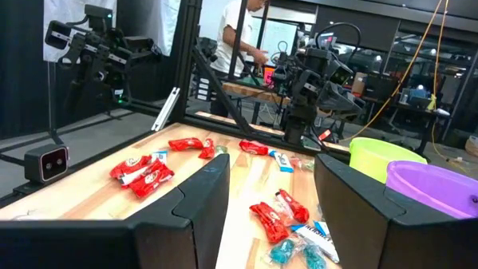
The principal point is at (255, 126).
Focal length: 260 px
Query: How far and in which direction is the red candy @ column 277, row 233 from the gripper's fingertips? Give it as x, y, z in cm using camera axes x forward, y left, z up.
Result: 26.9, -2.3, -14.2
